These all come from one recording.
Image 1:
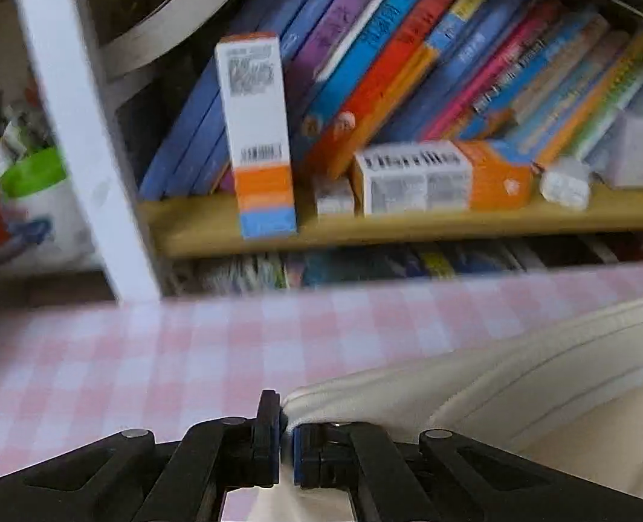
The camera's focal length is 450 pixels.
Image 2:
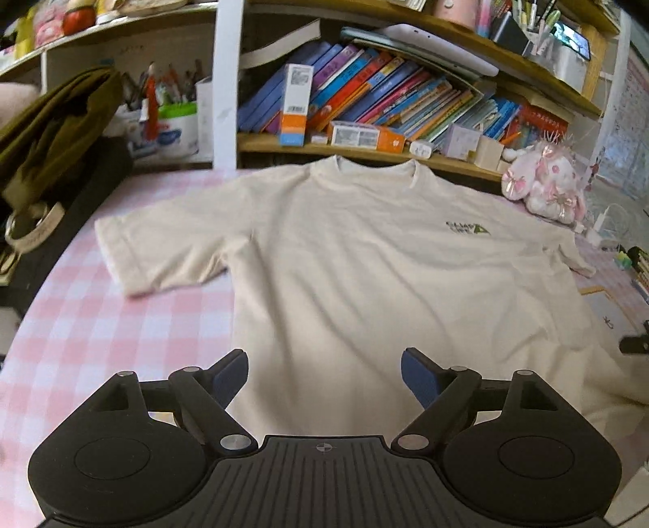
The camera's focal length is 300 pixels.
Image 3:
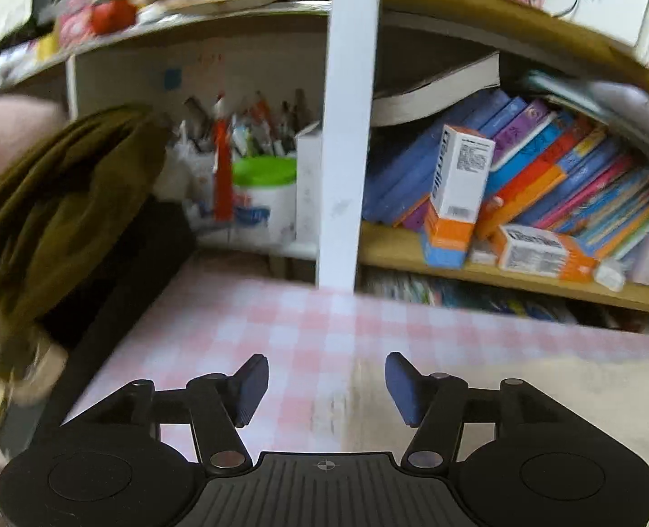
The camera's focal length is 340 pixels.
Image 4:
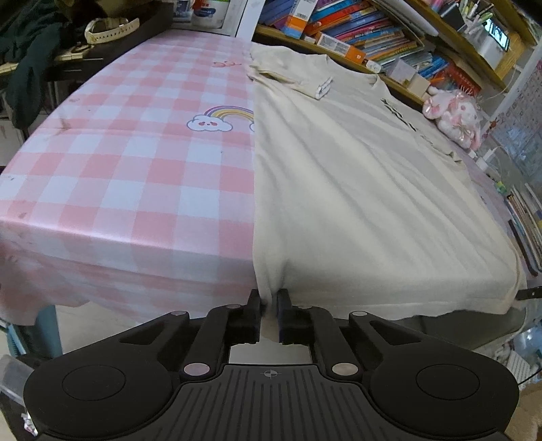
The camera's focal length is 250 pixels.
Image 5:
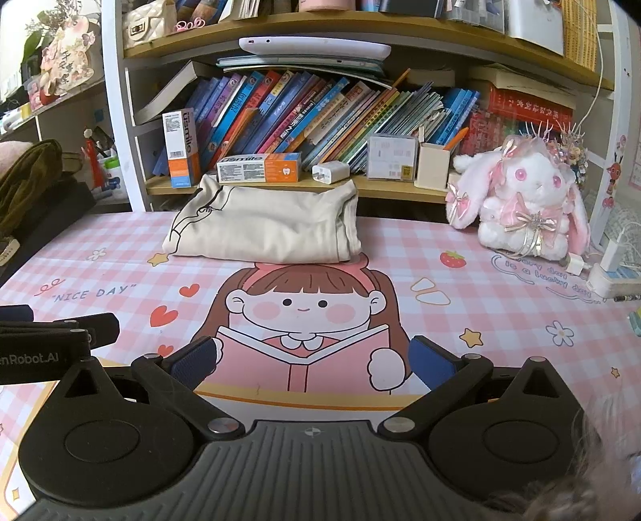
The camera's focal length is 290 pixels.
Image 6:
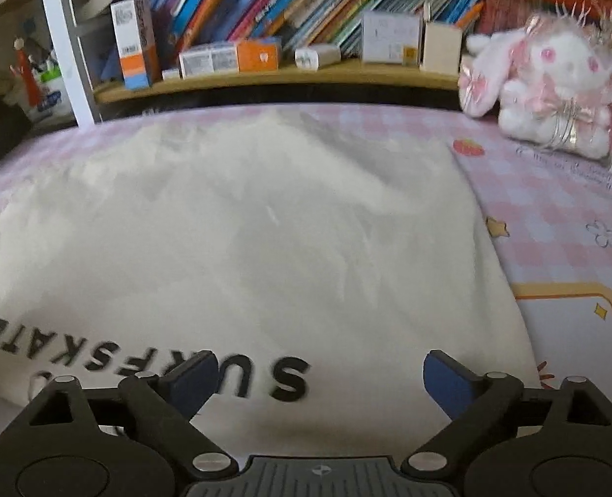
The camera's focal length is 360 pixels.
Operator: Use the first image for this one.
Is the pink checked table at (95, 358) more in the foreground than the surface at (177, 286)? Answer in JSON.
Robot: {"result": true}
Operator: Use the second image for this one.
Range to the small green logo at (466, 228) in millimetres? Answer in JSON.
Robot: {"result_mm": 410}
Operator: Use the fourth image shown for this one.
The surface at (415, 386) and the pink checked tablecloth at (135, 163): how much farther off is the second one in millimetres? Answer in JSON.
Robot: {"result_mm": 108}
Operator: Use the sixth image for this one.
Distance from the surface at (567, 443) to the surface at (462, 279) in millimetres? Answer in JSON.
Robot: {"result_mm": 168}
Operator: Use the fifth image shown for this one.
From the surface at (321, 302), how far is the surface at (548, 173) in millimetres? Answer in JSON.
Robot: {"result_mm": 353}
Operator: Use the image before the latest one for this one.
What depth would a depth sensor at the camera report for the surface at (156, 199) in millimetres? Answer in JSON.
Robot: {"result_mm": 540}
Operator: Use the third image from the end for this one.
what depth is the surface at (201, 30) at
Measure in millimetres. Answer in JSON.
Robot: {"result_mm": 482}
